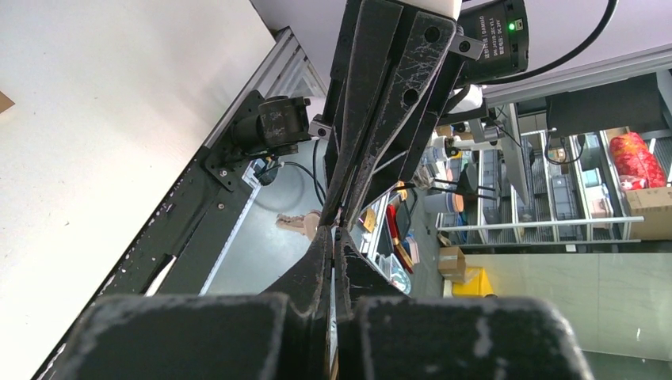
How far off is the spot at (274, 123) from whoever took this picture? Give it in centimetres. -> 50.5
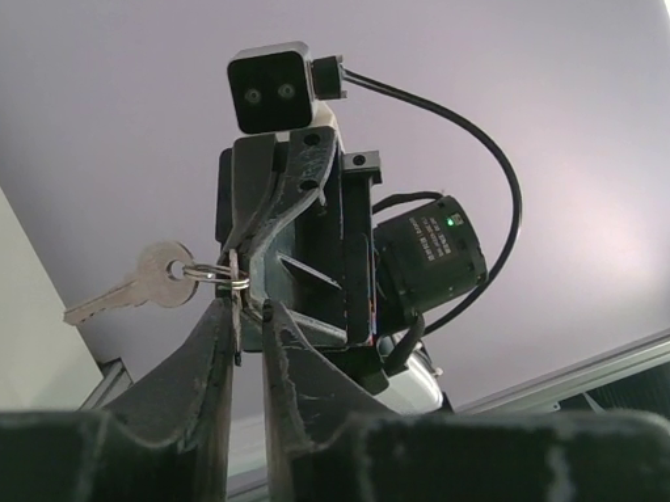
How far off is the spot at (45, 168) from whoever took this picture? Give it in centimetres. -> 80.2
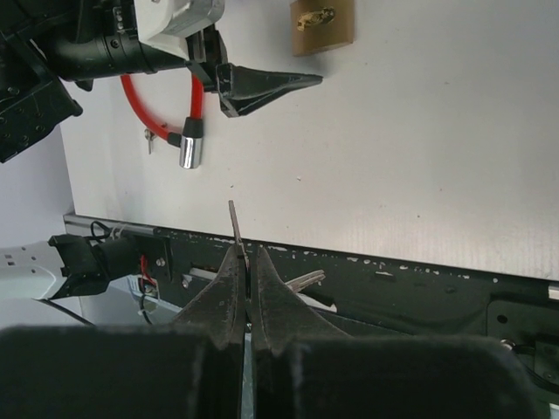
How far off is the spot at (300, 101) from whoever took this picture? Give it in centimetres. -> 36.0
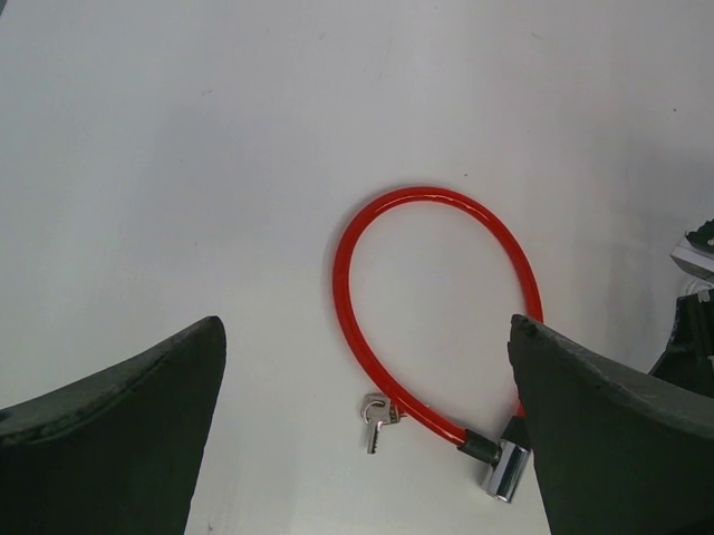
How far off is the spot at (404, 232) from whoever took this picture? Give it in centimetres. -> 39.3
